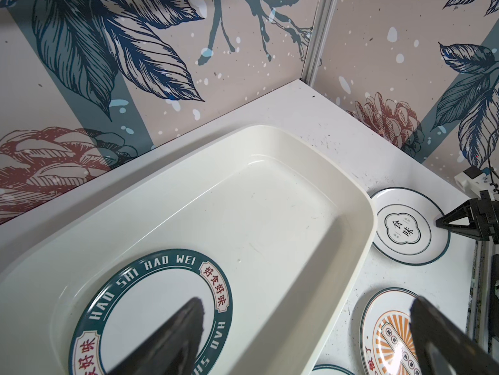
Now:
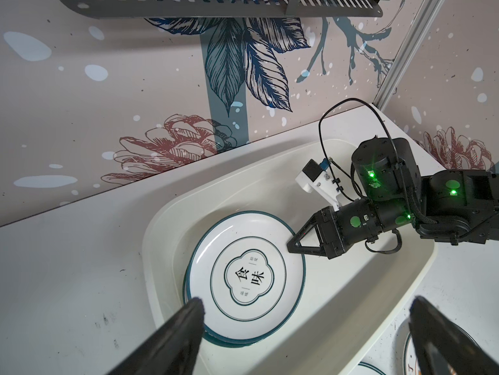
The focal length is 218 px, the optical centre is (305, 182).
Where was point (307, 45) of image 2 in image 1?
[198, 17]
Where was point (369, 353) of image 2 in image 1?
[325, 349]
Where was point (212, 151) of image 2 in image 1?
[102, 169]
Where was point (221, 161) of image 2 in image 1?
[119, 177]
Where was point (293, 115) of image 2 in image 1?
[206, 105]
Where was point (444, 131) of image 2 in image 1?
[372, 97]
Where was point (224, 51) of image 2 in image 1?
[66, 32]
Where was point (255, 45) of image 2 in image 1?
[118, 20]
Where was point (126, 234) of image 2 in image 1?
out of view
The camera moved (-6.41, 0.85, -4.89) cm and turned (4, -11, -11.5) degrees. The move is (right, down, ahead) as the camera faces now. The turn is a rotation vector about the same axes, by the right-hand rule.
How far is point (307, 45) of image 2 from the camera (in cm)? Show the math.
Same point in image 1: (198, 17)
Lens distortion: small, but non-square pixels can throw off triangulation
Estimated depth: about 50.8 cm
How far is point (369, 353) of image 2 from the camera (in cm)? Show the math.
Same point in image 1: (325, 349)
Lens distortion: small, but non-square pixels can throw off triangulation
Estimated depth: about 36.4 cm
